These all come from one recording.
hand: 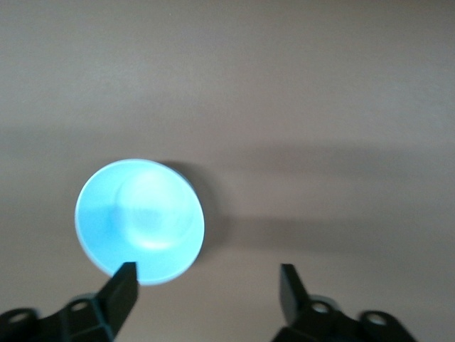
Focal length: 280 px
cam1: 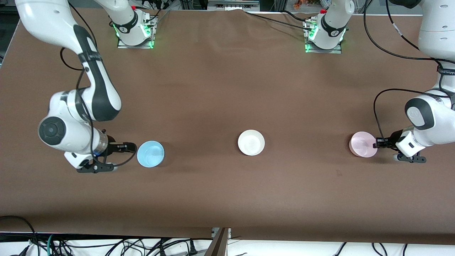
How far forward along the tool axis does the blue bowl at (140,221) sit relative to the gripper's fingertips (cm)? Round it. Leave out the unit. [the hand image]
13
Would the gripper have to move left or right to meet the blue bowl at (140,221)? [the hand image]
left
